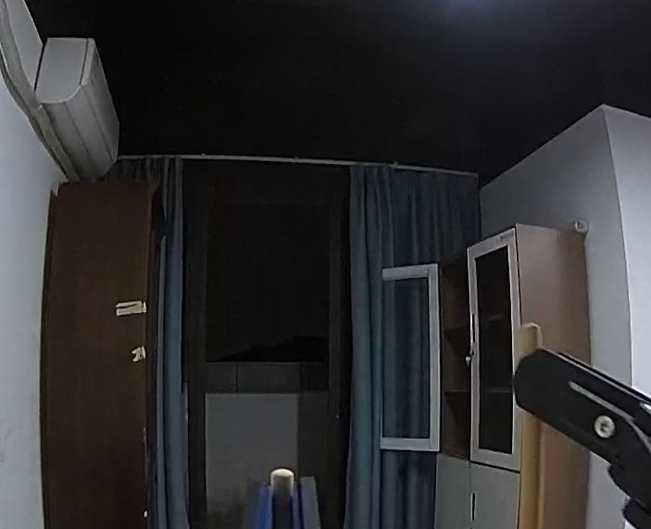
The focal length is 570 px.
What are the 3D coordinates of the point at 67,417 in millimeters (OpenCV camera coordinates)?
(-1067, 604, 2118)

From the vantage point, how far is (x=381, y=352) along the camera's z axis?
330.7 centimetres

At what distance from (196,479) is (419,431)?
1361 millimetres

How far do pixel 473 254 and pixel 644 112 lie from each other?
120.7 cm

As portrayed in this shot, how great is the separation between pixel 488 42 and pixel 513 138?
0.825m

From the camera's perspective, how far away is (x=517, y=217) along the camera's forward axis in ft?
10.402

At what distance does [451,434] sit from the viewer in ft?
9.530

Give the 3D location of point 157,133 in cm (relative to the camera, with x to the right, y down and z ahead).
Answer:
(-96.0, -78.8, 318.9)

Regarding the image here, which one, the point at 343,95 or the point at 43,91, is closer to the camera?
the point at 43,91

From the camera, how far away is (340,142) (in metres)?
3.421

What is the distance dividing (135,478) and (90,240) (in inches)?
40.20

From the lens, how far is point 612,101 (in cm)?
255.6

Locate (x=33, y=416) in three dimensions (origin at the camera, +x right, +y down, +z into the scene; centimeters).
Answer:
(-116.3, 57.2, 199.9)

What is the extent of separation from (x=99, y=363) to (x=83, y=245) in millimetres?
506

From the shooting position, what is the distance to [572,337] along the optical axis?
7.929 feet

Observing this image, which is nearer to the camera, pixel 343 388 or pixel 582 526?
pixel 582 526

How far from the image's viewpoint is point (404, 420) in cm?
323.8

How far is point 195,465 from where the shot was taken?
319.9 centimetres

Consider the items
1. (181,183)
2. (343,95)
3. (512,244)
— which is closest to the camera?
(512,244)

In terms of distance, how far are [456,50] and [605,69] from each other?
2.535 feet

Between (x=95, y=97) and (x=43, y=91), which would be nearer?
(x=43, y=91)

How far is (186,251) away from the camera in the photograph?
11.018ft

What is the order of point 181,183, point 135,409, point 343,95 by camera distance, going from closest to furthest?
point 135,409 → point 343,95 → point 181,183
